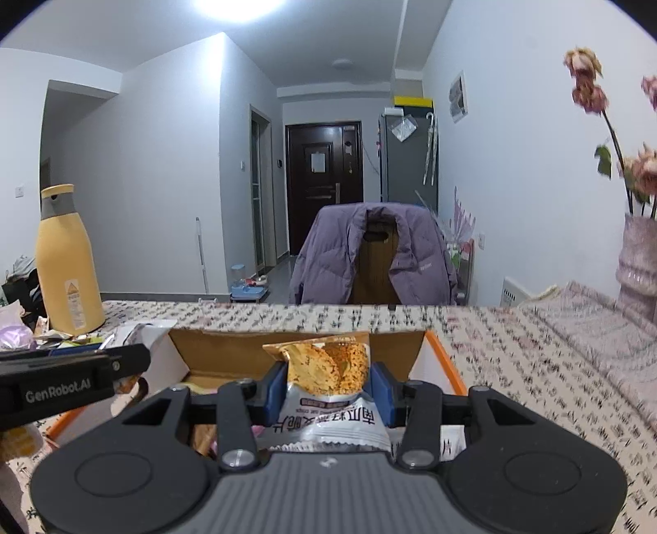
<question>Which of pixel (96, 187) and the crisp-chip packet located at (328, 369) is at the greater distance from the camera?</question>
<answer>Pixel (96, 187).</answer>
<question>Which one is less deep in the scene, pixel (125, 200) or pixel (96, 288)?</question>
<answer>Pixel (96, 288).</answer>
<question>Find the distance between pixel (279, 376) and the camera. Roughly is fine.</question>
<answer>118 mm.</answer>
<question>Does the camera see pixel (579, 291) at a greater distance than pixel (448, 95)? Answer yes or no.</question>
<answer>No.</answer>
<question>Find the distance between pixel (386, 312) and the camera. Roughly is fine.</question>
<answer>571 mm.</answer>
